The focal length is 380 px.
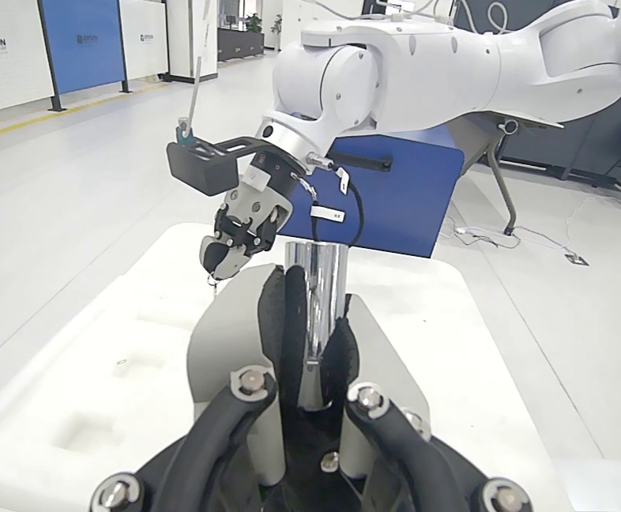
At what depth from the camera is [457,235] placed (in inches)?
101.14

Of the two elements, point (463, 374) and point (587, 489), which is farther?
point (587, 489)

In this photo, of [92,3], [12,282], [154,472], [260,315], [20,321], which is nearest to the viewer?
[154,472]

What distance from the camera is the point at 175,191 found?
249.0cm

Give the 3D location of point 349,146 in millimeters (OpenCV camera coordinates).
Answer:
(78, -216, 781)

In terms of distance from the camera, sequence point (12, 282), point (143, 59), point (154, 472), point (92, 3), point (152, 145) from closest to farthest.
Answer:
point (154, 472)
point (12, 282)
point (152, 145)
point (92, 3)
point (143, 59)

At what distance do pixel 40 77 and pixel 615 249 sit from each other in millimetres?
5198

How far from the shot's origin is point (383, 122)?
45.2 cm

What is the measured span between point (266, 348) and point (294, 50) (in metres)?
0.40

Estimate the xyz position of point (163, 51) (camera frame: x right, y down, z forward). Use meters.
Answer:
(-2.166, -2.996, 5.835)

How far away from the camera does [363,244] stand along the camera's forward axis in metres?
0.85

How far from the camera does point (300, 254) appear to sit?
123 millimetres

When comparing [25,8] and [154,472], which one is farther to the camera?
[25,8]

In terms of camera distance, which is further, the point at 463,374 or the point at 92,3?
the point at 92,3

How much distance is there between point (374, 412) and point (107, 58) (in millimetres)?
5650

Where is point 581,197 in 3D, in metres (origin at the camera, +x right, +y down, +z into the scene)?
(2.681, -0.582, 3.741)

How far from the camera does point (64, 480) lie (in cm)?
27.5

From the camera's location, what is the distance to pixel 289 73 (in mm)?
417

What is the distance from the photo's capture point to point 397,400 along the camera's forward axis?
0.09 metres

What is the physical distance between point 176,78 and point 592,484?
6.87 metres

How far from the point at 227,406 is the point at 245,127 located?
4401 millimetres

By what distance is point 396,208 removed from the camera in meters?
0.81

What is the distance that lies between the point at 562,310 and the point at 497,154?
2722 mm
